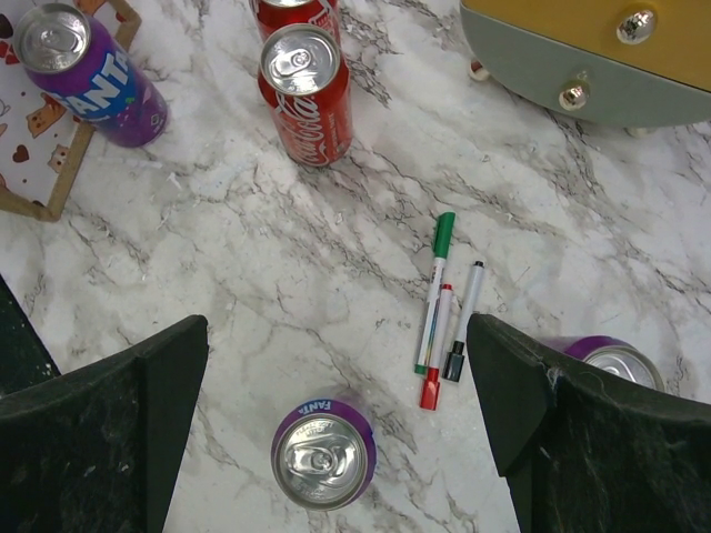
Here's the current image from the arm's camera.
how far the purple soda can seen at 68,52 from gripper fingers 29.6 cm
